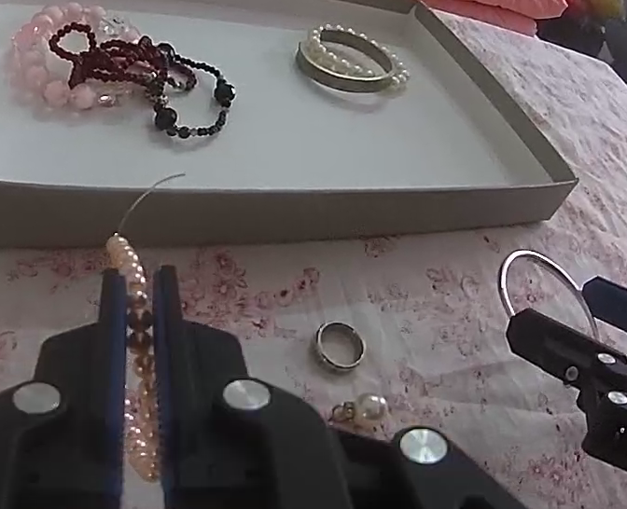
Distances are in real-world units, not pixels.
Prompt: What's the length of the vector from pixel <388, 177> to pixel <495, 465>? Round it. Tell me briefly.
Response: The distance is about 0.16 m.

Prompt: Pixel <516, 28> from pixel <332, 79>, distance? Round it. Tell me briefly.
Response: Roughly 1.30 m in a straight line.

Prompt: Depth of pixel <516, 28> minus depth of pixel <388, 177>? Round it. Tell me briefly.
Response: Close to 1.10 m.

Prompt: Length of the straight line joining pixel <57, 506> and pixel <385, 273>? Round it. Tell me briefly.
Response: Around 0.21 m, point to point.

